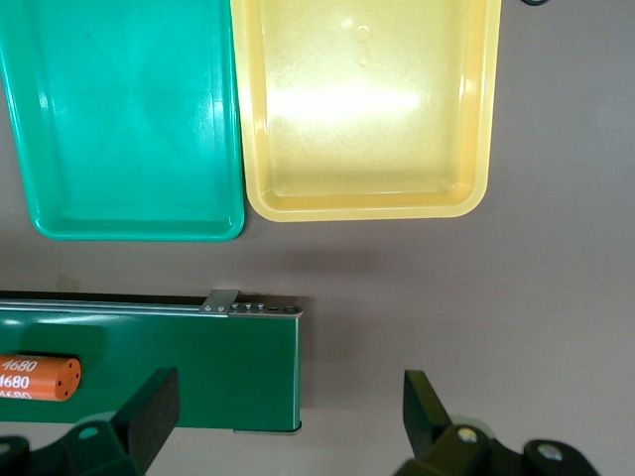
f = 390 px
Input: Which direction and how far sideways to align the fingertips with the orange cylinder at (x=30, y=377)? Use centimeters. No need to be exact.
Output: I'd say 30 cm to the left.
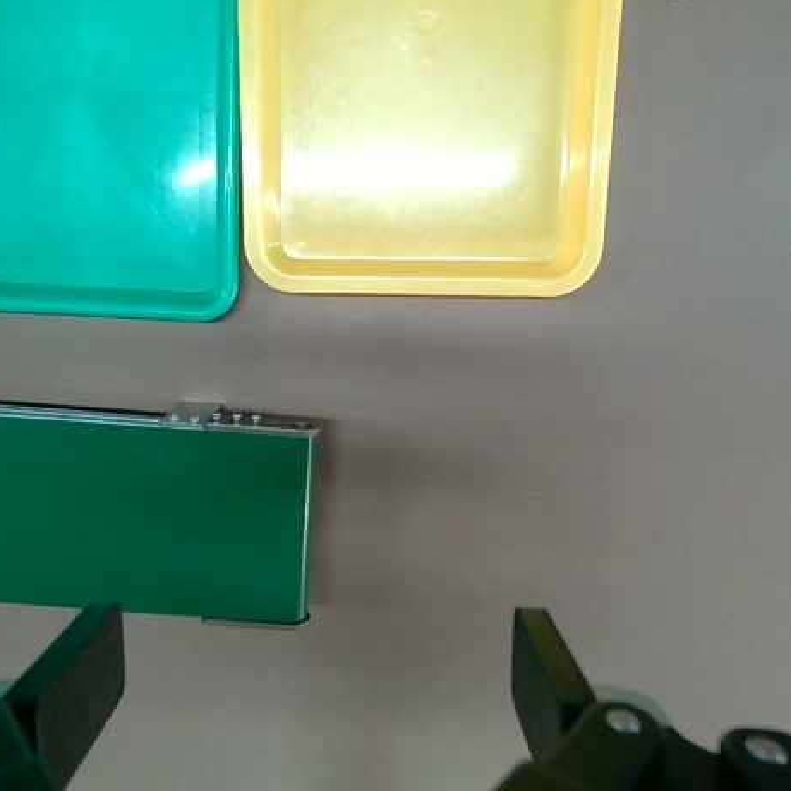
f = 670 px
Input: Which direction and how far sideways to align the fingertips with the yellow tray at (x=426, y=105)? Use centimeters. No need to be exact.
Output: I'd say 6 cm to the right.
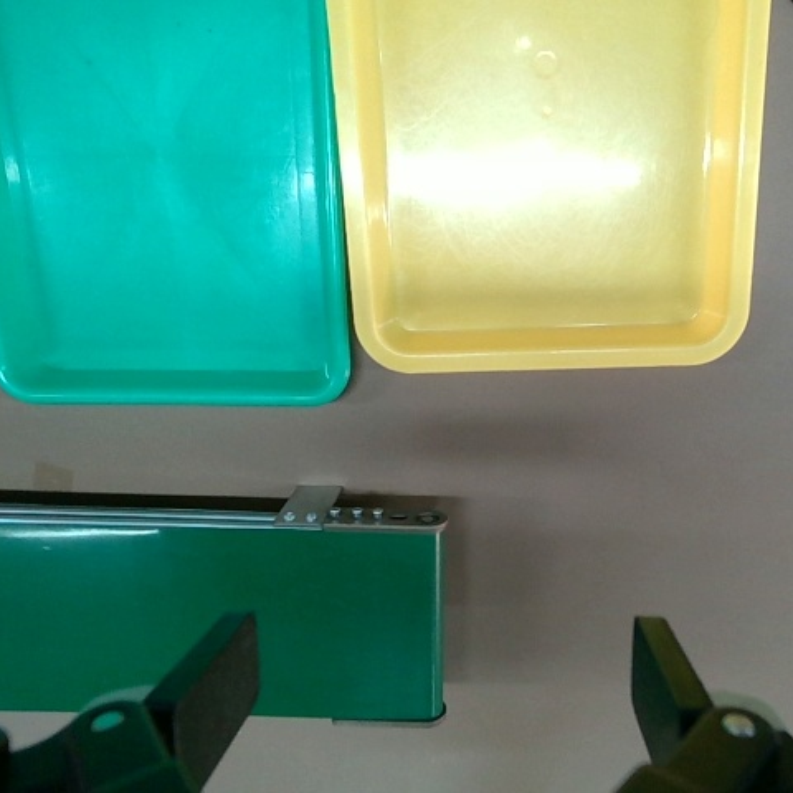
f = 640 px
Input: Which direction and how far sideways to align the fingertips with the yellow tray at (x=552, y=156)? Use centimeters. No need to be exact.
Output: I'd say 5 cm to the right.
